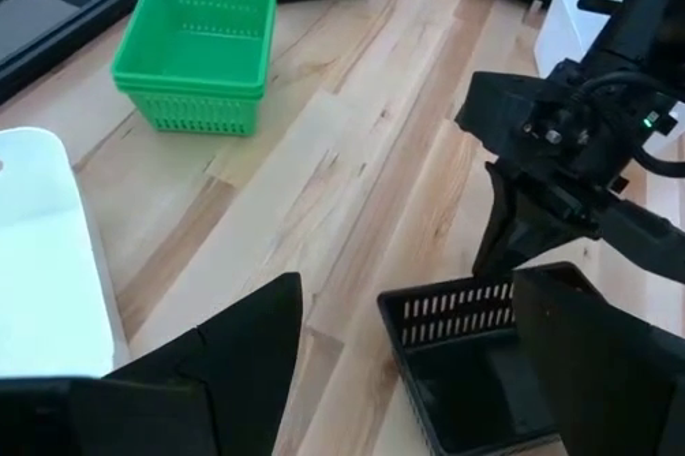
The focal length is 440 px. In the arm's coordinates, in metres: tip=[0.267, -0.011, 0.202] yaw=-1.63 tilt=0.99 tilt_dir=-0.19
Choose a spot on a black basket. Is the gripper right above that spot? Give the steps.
Black basket: pixel (482, 414)
Where the gripper would land: (320, 440)
Offset right in the picture ≈ 0.111 m
Offset up in the picture ≈ 0.019 m
Picture right, in the arm's axes = (cos(yaw), sin(yaw)) = (cos(-1.63), sin(-1.63)) = (-0.059, -0.998)
Picture up, in the arm's axes = (-sin(yaw), cos(yaw)) = (0.998, -0.059)
Move = offset right × picture right + offset up × picture up = 0.111 × (-0.059, -0.998) + 0.019 × (0.998, -0.059) = (0.012, -0.112) m
New position = tip + move = (0.267, -0.011) + (0.012, -0.112) = (0.279, -0.123) m
Length of the move = √(0.012² + (-0.112)²) = 0.113 m
Lined up (within 0.02 m)? 0.113 ≥ 0.02, so no
